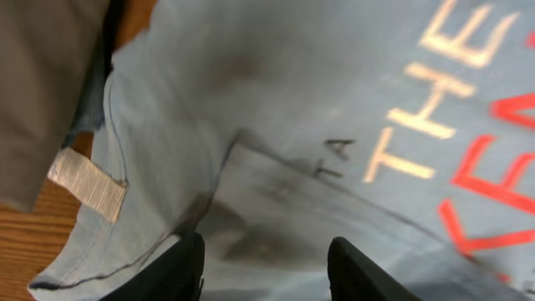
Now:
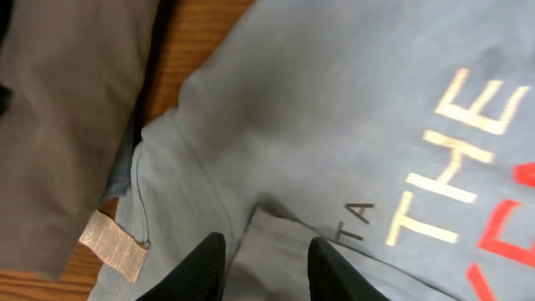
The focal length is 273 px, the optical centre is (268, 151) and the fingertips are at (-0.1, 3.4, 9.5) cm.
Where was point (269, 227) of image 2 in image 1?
[247, 162]
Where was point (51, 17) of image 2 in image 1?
out of view
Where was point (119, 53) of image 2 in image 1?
out of view
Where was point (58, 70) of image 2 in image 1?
out of view
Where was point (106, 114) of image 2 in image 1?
[69, 30]
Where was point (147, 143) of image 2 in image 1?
[119, 72]
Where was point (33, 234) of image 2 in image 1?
out of view
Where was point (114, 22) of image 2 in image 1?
out of view
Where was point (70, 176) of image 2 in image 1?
[31, 95]
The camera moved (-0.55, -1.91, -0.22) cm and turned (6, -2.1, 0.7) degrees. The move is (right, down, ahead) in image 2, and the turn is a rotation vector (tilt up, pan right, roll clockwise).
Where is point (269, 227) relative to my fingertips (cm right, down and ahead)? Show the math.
Same point in image 1: (247, 162)
Lens distortion: small
With the camera's turn undone = (247, 162) rotated by (-6, 2.1, -0.7) degrees = (257, 191)
Shift in y = 191 - 227 = -36 px
Pixels from centre = 191 - 151 = 40 px
Depth = (focal length * move down - pixels from centre * move ahead) / shift = (273 * (-1.91) - 40 * (-0.22)) / (-36) = (-521.43 - (-8.8)) / (-36) = -512.63 / (-36) = 14.2 cm
Right of the camera = (x - centre x) * depth / focal length = (269 - 268) * 14.2 / 273 = 0.1 cm
Down from the camera = (y - centre y) * depth / focal length = (227 - 151) * 14.2 / 273 = 4.0 cm
Offset = (right, down, depth) - fingertips = (0.1, 4.0, 14.2) - (-0.1, 3.4, 9.5) = (0.2, 0.6, 4.7) cm
Between the fingers? no
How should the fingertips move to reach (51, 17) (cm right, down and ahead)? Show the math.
Same point in image 1: out of view, so can't triangulate
Depth ~ 8.9 cm
Right of the camera = (x - centre x) * depth / focal length = (51 - 268) * 8.9 / 273 = -7.1 cm
Down from the camera = (y - centre y) * depth / focal length = (17 - 151) * 8.9 / 273 = -4.4 cm
Offset = (right, down, depth) - fingertips = (-7.1, -4.4, 8.9) - (-0.1, 3.4, 9.5) = (-7.0, -7.8, -0.6) cm
Between the fingers? no
